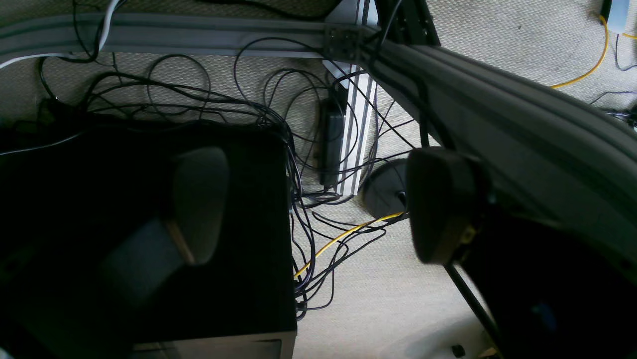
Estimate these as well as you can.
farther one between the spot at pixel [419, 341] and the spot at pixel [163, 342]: spot at pixel [419, 341]
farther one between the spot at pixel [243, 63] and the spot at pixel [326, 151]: spot at pixel [326, 151]
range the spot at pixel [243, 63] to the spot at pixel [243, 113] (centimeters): 11.3
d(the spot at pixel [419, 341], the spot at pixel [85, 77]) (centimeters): 181.5
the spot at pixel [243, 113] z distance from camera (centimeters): 64.4
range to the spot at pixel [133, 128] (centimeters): 58.8
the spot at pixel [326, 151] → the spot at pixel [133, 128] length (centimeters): 43.5
